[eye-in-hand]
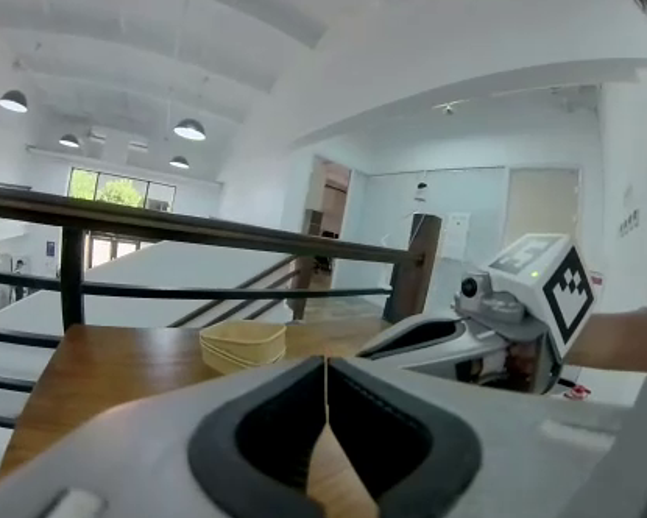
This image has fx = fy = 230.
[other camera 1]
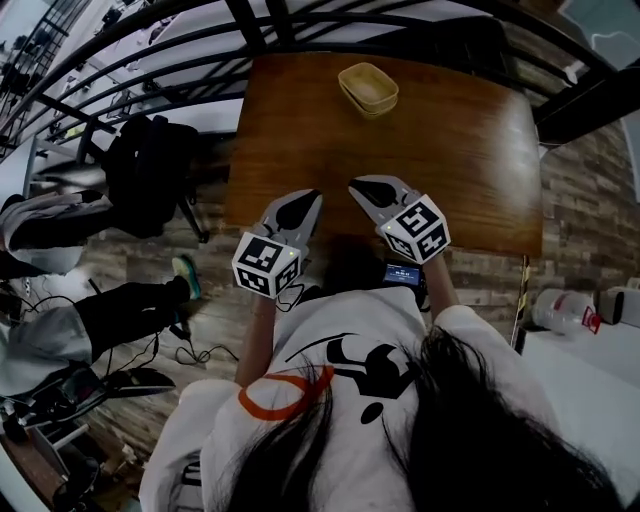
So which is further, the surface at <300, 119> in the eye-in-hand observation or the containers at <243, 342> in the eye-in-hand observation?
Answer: The surface at <300, 119> in the eye-in-hand observation.
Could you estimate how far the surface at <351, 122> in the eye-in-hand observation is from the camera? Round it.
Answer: 7 feet.
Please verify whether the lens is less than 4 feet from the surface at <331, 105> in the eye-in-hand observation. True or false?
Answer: False.
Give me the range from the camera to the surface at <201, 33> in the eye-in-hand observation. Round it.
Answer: 7 feet.
